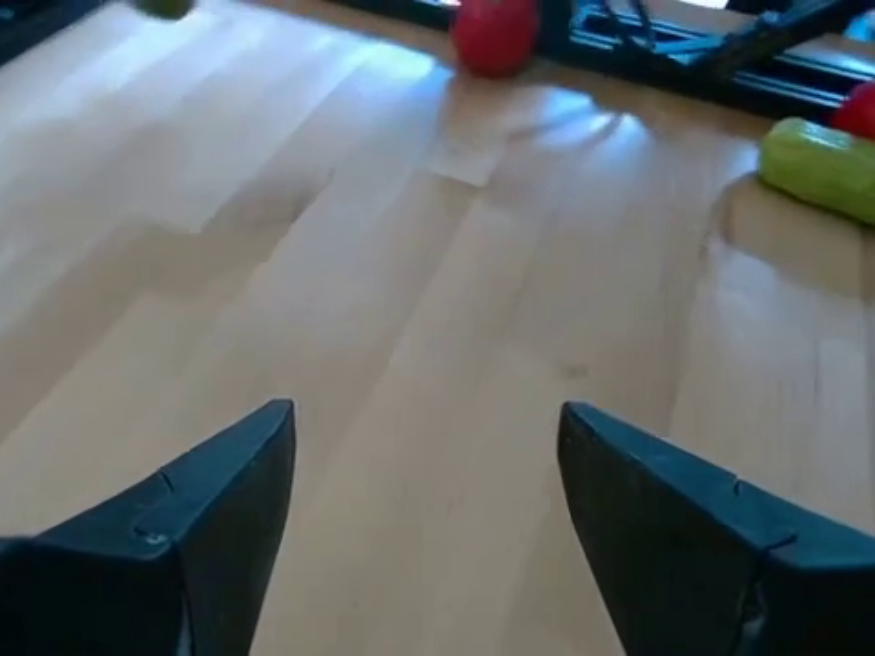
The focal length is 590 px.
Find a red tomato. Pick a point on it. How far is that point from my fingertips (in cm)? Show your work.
Where the fingertips would meet: pixel (424, 437), depth ≈ 11.0 cm
Red tomato: pixel (487, 37), depth ≈ 45.2 cm
Ahead = object depth - fingertip depth = 45.2 - 11.0 = 34.2 cm
Right of the fingertips ≈ 8.1 cm
Down from the fingertips ≈ -24.7 cm
Straight-line distance = √(ahead² + right² + down²) = √(34.2² + 8.1² + (-24.7)²) = 43.0 cm
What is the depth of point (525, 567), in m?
0.246
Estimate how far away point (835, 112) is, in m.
0.405
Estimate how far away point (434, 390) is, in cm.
29.6
